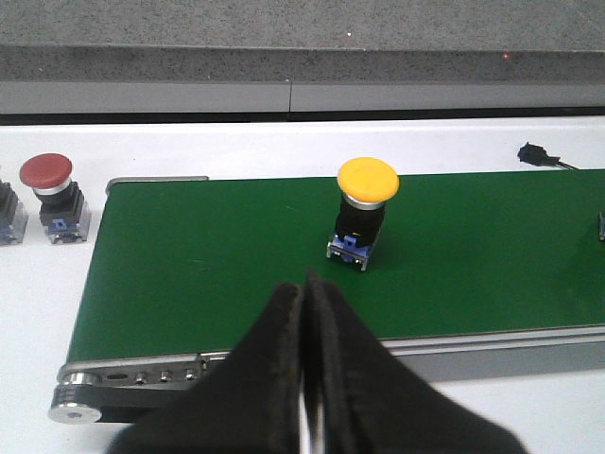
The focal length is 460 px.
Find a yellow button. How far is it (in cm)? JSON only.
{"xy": [366, 179], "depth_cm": 28.5}
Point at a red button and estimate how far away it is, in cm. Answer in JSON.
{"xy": [44, 170], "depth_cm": 36.5}
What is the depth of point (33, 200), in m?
0.441
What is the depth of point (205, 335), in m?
0.289
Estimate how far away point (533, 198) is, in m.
0.395
